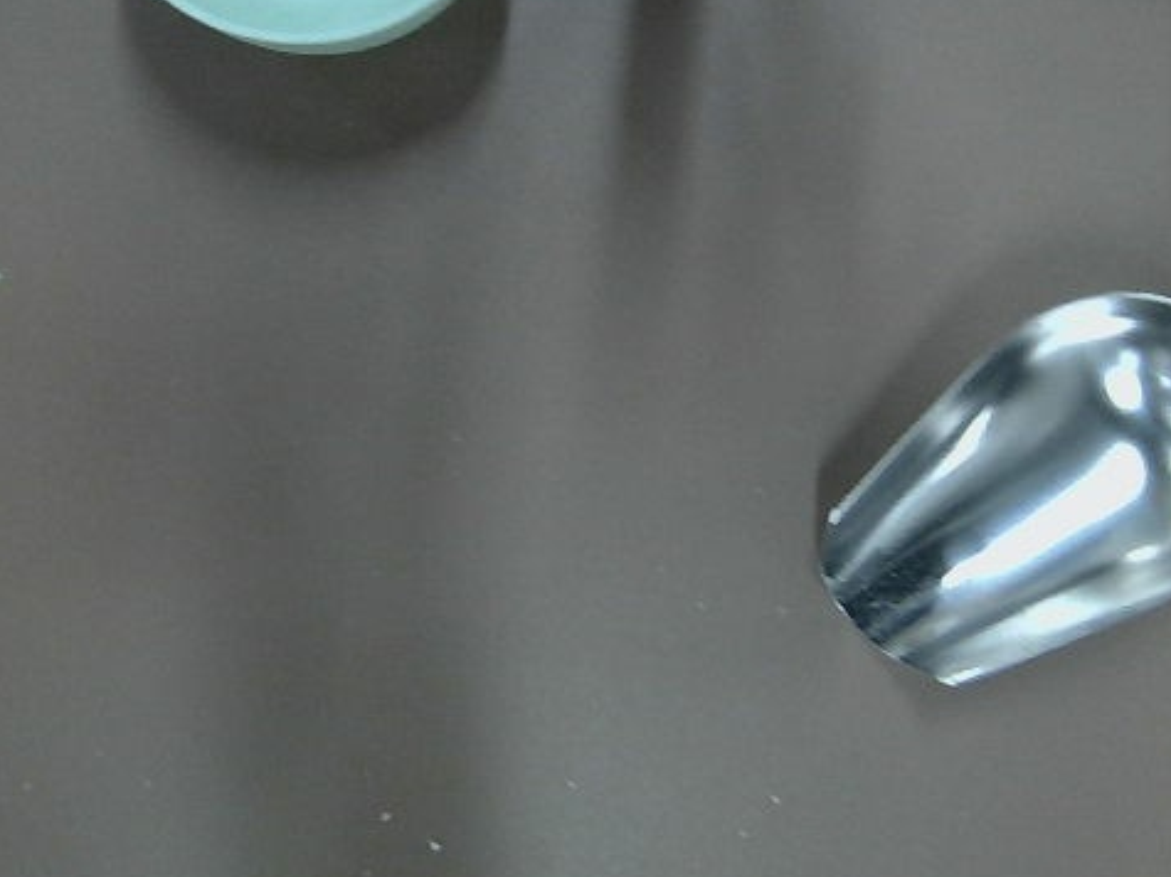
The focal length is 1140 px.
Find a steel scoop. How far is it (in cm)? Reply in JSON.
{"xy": [1061, 486], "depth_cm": 36.5}
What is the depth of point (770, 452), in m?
0.39
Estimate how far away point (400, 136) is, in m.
0.40
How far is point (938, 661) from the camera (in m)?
0.37
